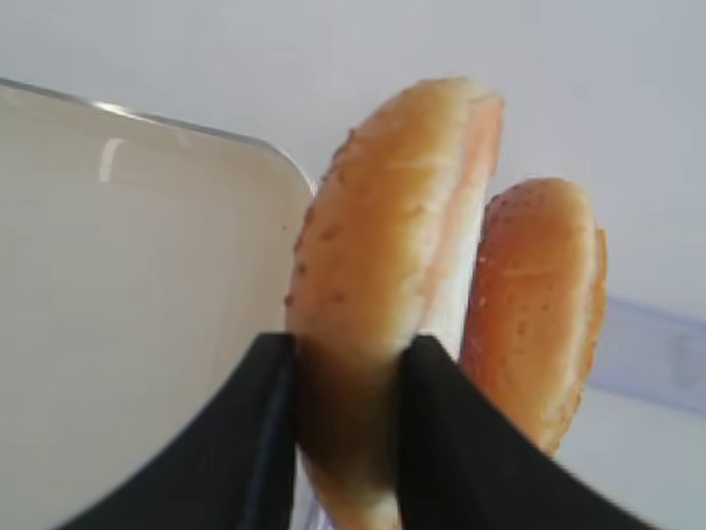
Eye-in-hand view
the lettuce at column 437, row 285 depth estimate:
not found
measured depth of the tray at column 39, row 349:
289 millimeters
